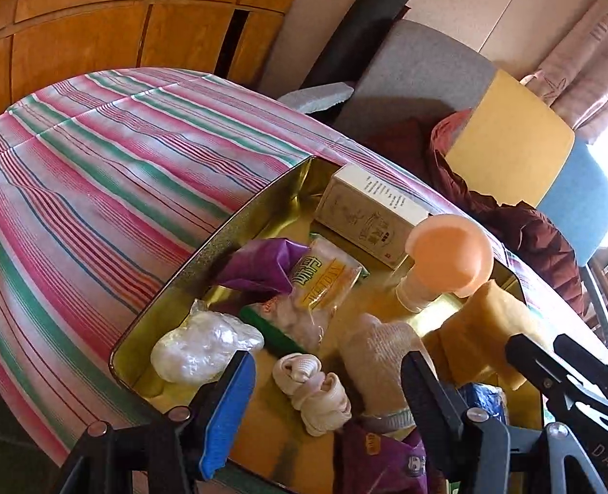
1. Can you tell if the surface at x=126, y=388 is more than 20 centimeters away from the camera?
nope
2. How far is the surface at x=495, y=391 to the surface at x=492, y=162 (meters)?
0.897 meters
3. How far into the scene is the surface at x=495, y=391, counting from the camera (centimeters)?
17.6 centimeters
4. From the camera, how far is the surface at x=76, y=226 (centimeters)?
19.7 centimeters
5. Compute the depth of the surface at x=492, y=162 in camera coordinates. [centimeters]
81.8 centimeters
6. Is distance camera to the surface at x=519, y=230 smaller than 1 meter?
yep
